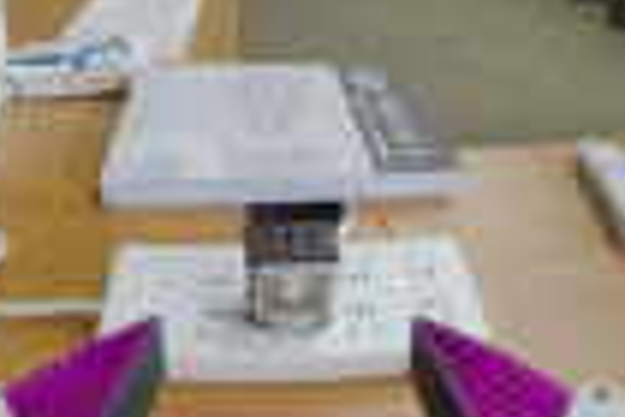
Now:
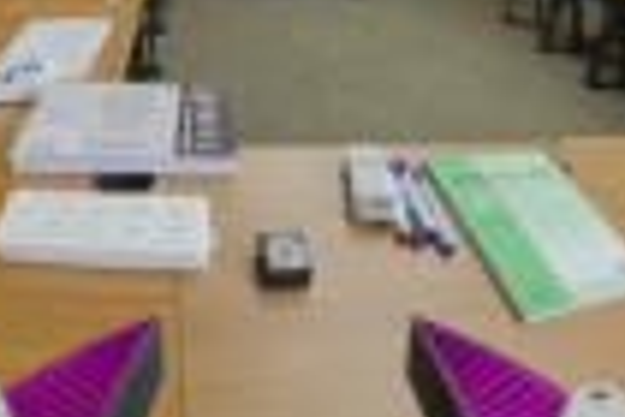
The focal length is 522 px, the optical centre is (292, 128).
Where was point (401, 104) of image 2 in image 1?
[487, 84]
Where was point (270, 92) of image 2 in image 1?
hidden
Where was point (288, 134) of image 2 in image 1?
hidden
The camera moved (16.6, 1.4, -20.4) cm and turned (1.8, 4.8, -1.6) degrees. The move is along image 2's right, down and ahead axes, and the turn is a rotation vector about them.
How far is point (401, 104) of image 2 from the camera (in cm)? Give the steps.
Same point in image 1: (487, 84)
Lens distortion: too large to triangulate
Depth by eye: about 254.6 cm
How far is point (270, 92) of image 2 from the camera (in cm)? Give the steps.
Same point in image 1: hidden, so can't triangulate
Depth by eye: about 249.3 cm
